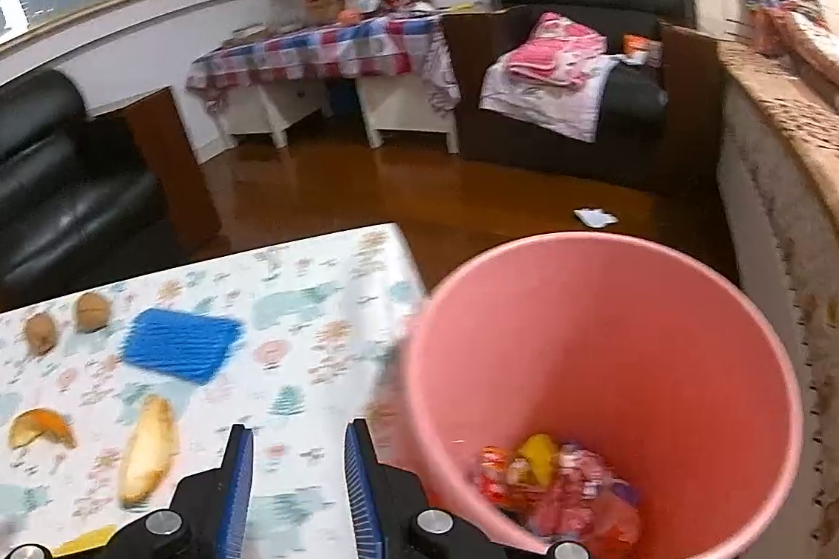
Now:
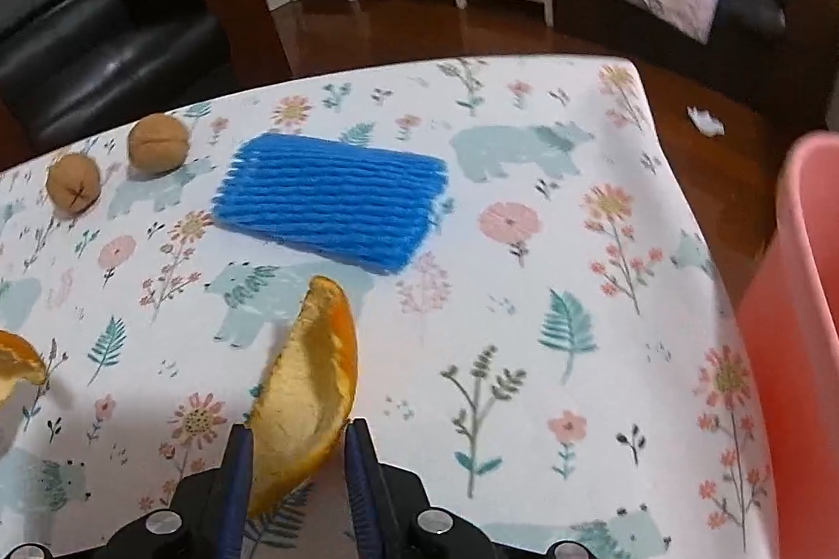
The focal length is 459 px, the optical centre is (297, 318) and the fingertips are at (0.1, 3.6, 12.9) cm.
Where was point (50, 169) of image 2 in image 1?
[25, 322]
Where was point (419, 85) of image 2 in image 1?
[243, 269]
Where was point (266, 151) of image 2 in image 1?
[149, 319]
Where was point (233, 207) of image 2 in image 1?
[131, 352]
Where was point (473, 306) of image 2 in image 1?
[240, 398]
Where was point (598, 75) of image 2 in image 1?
[357, 243]
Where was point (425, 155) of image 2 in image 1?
[232, 317]
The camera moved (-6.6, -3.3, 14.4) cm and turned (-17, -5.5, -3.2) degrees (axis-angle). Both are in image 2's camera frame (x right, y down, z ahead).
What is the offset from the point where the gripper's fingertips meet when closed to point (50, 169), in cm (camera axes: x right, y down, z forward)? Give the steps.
In image 1: (25, 322)
Lens distortion: too large to triangulate
Estimated depth ~ 23.2 cm
Right of the camera ~ -14.6 cm
Down from the camera ~ -8.8 cm
From the fingertips = (right, down, depth) - fingertips = (-14.6, -8.8, 23.2) - (0.1, 3.6, 12.9) = (-14.7, -12.4, 10.3) cm
Would the fingertips close on that exact spot? no
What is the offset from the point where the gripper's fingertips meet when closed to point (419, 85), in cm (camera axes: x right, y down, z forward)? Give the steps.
In image 1: (243, 269)
Lens distortion: too large to triangulate
Estimated depth ~ 20.4 cm
Right of the camera ~ 6.2 cm
Down from the camera ~ -11.7 cm
From the fingertips = (right, down, depth) - fingertips = (6.2, -11.7, 20.4) - (0.1, 3.6, 12.9) = (6.1, -15.3, 7.5) cm
Would the fingertips close on that exact spot? no
